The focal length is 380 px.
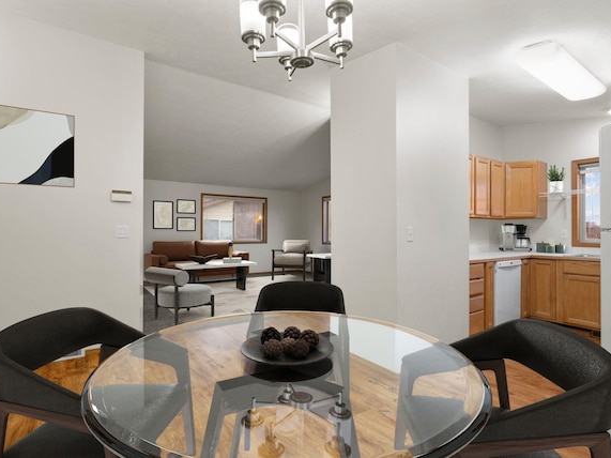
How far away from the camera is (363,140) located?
133 inches

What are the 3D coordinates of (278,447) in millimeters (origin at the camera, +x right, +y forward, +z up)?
(-56, 769, -449)

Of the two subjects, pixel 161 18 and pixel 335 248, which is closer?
pixel 161 18

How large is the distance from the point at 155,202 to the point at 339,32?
7.10 meters

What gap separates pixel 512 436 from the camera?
3.12 feet

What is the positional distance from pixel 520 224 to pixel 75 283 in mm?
5422

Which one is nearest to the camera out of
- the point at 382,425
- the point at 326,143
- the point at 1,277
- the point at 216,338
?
the point at 382,425

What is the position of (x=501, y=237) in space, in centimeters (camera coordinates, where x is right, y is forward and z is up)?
(277, 542, -11)

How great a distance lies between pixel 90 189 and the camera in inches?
121

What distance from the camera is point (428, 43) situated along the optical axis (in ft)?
10.3

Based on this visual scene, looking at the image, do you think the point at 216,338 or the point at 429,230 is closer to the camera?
the point at 216,338

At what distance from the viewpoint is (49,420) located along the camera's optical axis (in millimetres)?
979

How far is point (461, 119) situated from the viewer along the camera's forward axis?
3711 millimetres

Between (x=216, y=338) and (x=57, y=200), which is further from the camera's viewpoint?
(x=57, y=200)

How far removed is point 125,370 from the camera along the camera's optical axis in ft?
3.71

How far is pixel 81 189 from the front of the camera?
120 inches

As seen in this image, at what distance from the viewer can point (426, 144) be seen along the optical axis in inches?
132

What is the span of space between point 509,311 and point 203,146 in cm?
506

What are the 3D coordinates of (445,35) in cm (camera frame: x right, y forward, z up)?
(111, 302, 154)

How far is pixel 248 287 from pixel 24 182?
15.3ft

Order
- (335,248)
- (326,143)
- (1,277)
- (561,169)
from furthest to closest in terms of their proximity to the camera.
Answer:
1. (326,143)
2. (561,169)
3. (335,248)
4. (1,277)

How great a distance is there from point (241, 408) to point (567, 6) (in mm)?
3226

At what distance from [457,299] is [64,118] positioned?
3.79m
